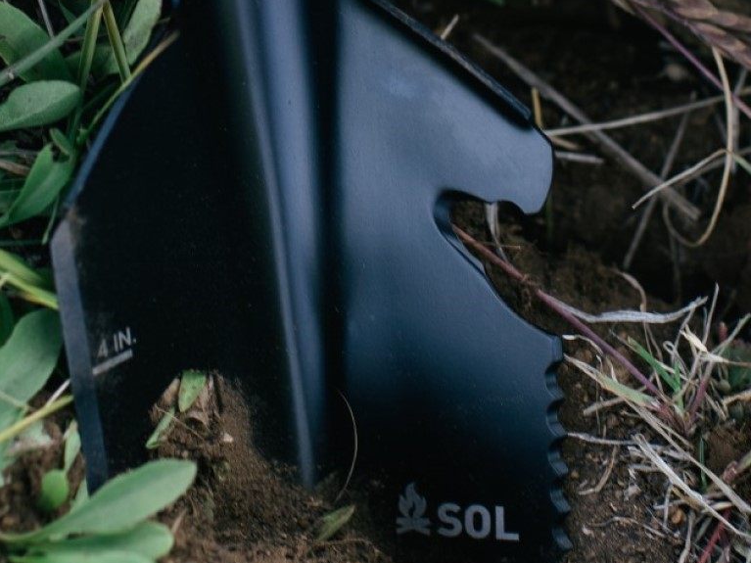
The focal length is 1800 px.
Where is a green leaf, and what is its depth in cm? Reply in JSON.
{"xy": [122, 500], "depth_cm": 26.7}
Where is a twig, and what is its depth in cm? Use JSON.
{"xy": [592, 135], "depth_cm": 37.4}
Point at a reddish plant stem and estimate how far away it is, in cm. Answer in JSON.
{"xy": [569, 320], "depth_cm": 32.0}
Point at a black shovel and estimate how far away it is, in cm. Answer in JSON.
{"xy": [324, 262], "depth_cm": 31.1}
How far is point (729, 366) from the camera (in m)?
0.322
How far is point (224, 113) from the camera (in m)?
0.302
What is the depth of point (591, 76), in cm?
38.7
